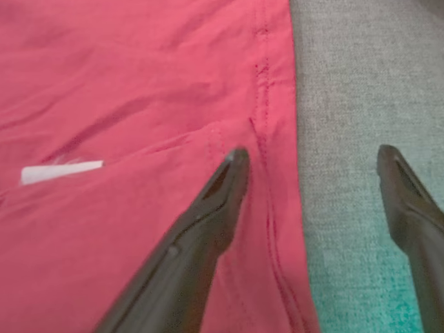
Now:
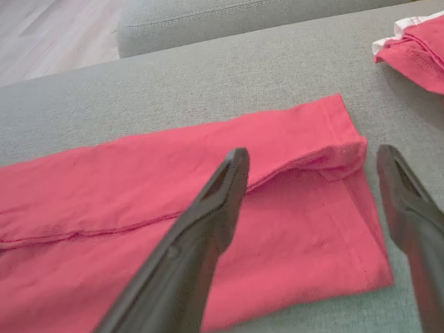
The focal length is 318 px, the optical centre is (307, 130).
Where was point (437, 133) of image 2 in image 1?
[442, 27]
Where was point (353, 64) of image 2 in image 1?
out of view
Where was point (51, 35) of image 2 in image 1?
out of view
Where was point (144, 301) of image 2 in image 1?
on the gripper
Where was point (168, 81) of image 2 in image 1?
out of view
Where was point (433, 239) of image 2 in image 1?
on the gripper
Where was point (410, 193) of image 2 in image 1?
on the gripper
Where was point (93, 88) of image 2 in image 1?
out of view
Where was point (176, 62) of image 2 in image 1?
out of view
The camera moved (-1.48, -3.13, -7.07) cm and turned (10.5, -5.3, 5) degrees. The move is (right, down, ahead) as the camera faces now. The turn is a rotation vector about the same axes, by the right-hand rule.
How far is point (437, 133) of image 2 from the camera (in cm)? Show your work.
Same point in image 1: (442, 27)
Lens distortion: small
Corrected for the turn = (442, 27) rotated by (-10.5, 5.3, -5) degrees = (464, 73)
Disparity in y = 73 - 133 = -60 px
Pixels from centre = 73 - 130 = -57 px
Depth = (focal length × move down - pixels from centre × move ahead) / disparity = (318 × (-3.13) - (-57) × (-7.07)) / (-60) = (-995.34 - 402.99) / (-60) = -1398.33 / (-60) = 23.3 cm
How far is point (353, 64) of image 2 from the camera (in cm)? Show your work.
Same point in image 1: out of view, so can't triangulate
Depth by eye ≈ 30.3 cm
